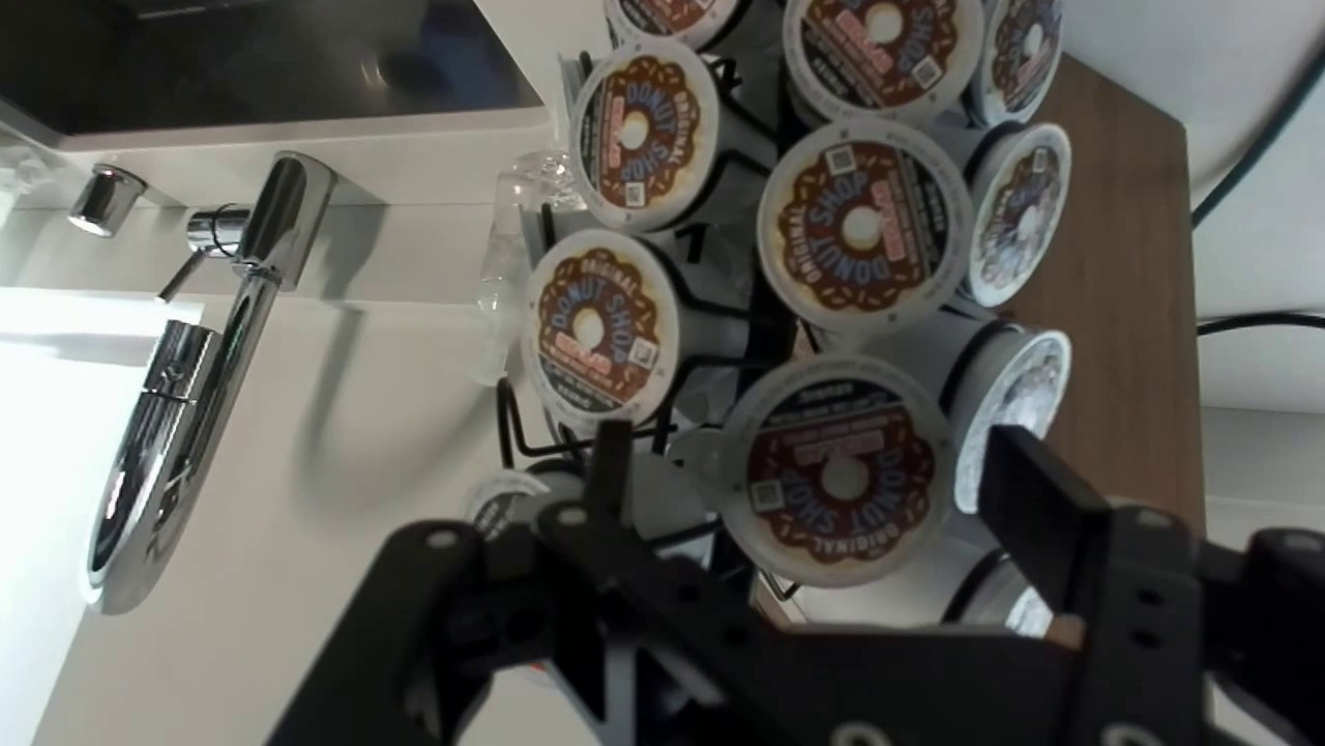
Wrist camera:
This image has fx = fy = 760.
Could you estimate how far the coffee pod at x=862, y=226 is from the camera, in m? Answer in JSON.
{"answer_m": 0.178}

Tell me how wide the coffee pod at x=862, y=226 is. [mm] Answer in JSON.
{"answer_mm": 51}

